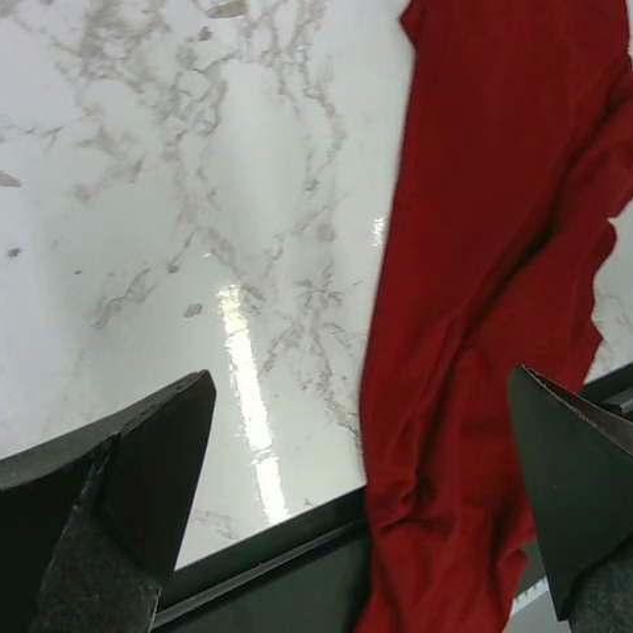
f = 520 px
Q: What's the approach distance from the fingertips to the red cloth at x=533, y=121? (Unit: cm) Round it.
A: 25
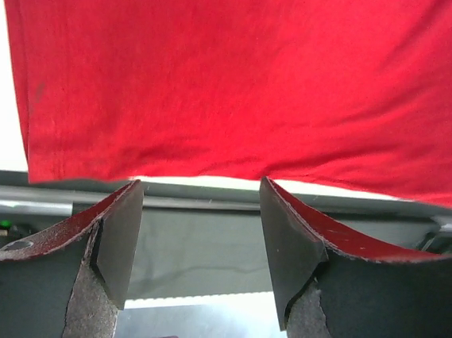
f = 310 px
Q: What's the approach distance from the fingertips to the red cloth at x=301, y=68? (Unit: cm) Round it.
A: 13
